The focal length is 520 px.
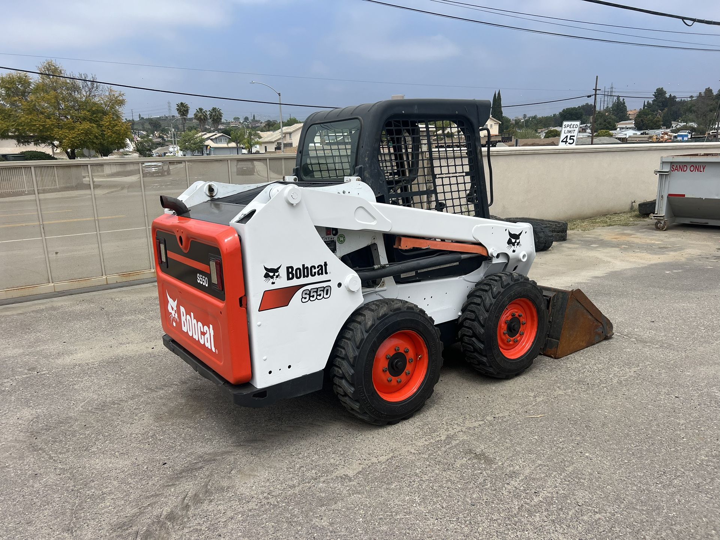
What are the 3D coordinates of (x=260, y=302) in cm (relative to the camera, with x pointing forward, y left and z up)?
(315, 60, -19)

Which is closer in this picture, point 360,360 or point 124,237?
point 360,360

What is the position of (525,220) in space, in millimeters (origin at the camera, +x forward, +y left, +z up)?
(10156, -3203, 971)

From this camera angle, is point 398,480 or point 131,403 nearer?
point 398,480

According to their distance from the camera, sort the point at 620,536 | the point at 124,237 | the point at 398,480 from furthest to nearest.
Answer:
1. the point at 124,237
2. the point at 398,480
3. the point at 620,536

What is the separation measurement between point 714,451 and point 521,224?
2.24 meters

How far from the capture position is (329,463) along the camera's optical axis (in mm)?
3379

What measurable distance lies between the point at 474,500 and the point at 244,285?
1.81m

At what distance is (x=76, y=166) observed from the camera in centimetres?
772

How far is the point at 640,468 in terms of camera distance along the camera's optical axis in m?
3.21

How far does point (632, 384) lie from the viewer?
4.40 m

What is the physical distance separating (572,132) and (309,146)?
14995 millimetres

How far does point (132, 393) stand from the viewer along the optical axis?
4.56m

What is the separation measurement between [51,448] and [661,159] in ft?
42.3

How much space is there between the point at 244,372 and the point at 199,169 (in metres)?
6.32

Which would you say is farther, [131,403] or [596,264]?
[596,264]

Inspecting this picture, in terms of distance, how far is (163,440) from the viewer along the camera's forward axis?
3.75 m

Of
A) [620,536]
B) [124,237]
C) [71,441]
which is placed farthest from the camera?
[124,237]

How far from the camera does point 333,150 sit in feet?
14.3

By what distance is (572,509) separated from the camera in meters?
2.86

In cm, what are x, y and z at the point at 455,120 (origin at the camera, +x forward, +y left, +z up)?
(442, -81, 127)

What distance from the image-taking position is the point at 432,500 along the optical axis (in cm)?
297

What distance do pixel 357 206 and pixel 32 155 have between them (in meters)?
42.7
